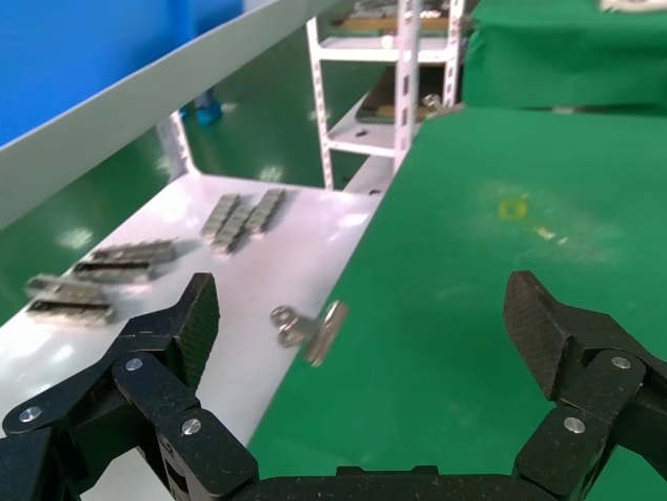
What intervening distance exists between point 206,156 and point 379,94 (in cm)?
109.4

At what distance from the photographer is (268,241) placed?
0.728 m

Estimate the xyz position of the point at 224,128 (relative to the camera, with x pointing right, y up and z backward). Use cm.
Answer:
(-65.8, 73.3, -273.5)

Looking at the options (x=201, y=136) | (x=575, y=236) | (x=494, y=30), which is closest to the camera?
(x=575, y=236)

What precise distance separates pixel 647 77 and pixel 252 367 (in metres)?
1.246

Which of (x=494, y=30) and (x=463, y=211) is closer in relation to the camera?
(x=463, y=211)

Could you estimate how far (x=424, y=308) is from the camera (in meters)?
0.442

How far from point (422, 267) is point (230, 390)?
25.6 centimetres

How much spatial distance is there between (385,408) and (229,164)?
2.212 metres

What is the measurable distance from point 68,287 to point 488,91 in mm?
1174

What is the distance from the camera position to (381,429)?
0.347m

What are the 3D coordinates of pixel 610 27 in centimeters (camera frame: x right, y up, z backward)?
(67.8, 54.6, -111.6)

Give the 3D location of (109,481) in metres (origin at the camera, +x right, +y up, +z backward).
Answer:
(-0.221, -0.228, -0.439)

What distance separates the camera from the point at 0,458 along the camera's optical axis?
0.264 feet

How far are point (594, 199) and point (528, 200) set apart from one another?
0.078 meters

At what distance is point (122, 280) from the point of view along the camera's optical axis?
0.666 meters

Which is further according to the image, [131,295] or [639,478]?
[131,295]

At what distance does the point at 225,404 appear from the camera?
0.497 m

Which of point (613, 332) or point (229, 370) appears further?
point (229, 370)

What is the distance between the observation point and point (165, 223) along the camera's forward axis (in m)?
0.792

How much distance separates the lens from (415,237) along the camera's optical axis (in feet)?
1.726

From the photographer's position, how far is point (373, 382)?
380mm

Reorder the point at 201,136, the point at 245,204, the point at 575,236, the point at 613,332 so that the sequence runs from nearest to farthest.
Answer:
the point at 613,332
the point at 575,236
the point at 245,204
the point at 201,136
